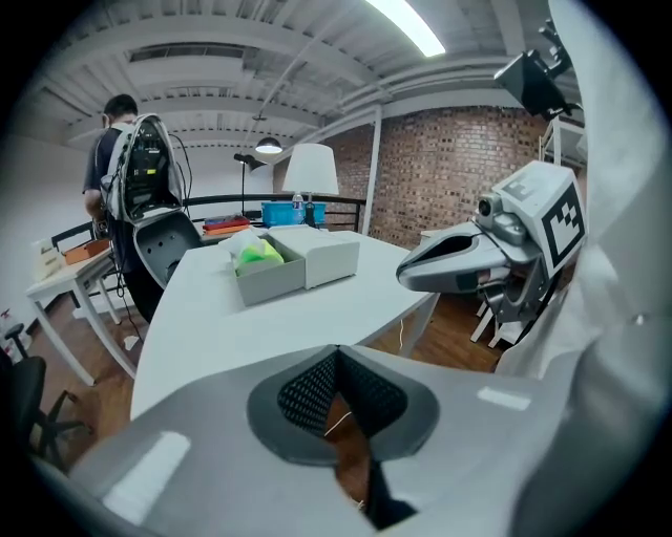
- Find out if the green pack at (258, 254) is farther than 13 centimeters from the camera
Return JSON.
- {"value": true}
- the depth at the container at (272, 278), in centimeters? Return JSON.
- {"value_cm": 25.6}
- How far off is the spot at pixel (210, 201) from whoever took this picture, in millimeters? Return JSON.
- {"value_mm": 1305}
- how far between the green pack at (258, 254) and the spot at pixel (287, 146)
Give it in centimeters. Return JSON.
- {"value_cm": 580.0}
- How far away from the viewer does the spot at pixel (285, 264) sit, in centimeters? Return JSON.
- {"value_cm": 26.2}
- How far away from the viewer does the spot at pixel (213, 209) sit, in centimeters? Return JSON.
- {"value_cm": 356.9}
